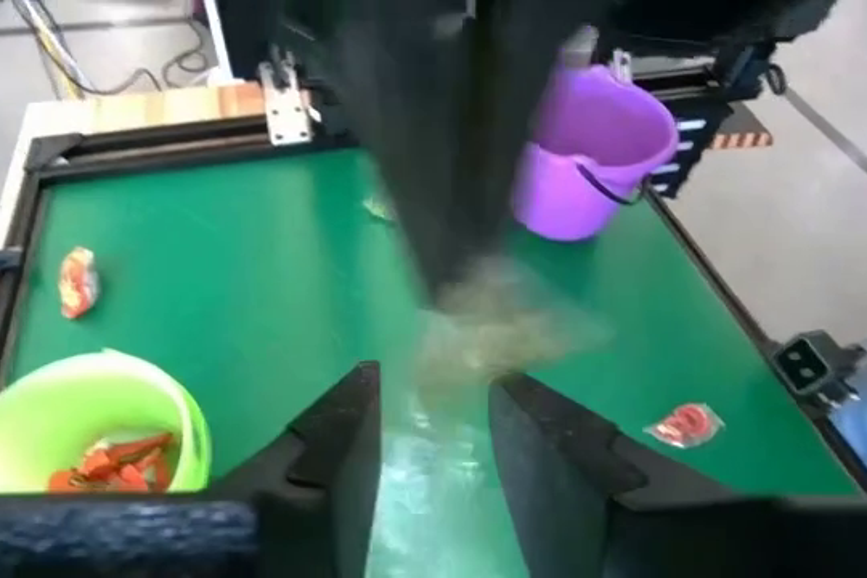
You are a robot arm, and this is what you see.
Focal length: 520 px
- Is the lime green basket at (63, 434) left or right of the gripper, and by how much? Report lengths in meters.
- Left 0.256 m
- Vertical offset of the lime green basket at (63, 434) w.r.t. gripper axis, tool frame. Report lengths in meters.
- Down 0.175 m
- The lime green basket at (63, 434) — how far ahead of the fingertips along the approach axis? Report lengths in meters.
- 0.231 m
